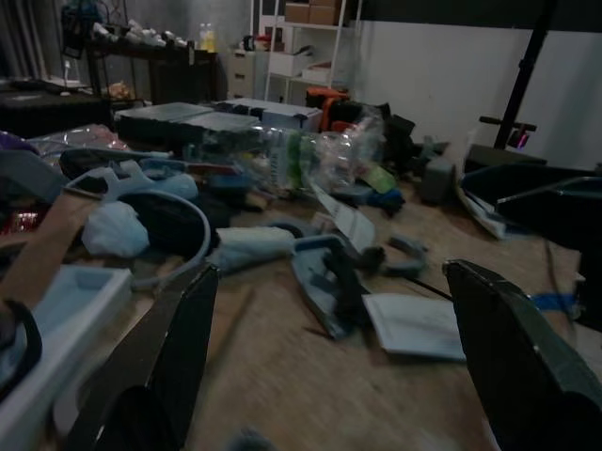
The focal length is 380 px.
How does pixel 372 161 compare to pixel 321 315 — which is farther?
pixel 372 161

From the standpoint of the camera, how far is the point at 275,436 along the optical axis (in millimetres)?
186

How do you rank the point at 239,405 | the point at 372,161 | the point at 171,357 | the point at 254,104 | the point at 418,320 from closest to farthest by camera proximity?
the point at 171,357 → the point at 239,405 → the point at 418,320 → the point at 372,161 → the point at 254,104

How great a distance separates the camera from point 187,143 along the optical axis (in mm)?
498

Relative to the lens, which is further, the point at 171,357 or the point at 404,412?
the point at 404,412

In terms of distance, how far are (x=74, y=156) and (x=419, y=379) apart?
0.39m

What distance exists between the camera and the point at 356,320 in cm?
26.5

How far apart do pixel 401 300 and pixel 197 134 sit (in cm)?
34.4

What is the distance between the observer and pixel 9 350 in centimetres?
18.9

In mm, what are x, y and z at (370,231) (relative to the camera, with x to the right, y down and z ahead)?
(64, 11, 394)

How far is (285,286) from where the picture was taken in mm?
300

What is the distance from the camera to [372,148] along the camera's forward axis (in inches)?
19.07

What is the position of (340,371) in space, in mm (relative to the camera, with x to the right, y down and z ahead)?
(20, 90, 227)

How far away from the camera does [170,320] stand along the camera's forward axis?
0.08m

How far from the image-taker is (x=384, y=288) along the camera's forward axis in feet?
1.02

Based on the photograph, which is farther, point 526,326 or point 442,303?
point 442,303

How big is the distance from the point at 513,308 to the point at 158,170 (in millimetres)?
390

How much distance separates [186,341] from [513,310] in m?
0.07

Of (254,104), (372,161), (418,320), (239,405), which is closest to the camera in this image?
(239,405)

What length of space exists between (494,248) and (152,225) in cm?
33.3

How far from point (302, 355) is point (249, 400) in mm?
45

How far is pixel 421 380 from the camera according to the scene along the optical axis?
0.747 feet

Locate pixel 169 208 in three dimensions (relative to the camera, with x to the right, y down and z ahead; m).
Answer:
(-0.115, -0.011, 0.322)
